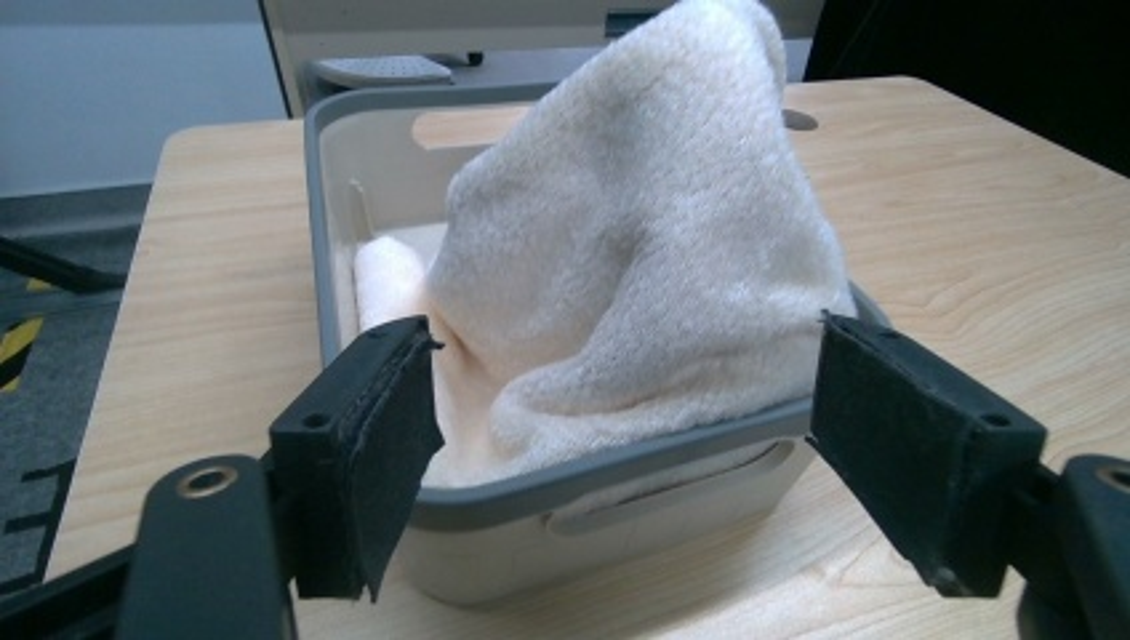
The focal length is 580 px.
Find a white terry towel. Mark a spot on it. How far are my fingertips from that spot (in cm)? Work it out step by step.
Where the fingertips would meet: at (617, 353), depth ≈ 11.2 cm
White terry towel: at (638, 276), depth ≈ 15.5 cm
Ahead = object depth − fingertip depth = 15.5 − 11.2 = 4.3 cm
Right of the fingertips ≈ 1.0 cm
Down from the fingertips ≈ -1.8 cm
Distance = √(ahead² + right² + down²) = √(4.3² + 1.0² + (-1.8)²) = 4.8 cm
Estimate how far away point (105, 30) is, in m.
1.134
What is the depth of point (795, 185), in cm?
14.5
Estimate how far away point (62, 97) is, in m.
1.181
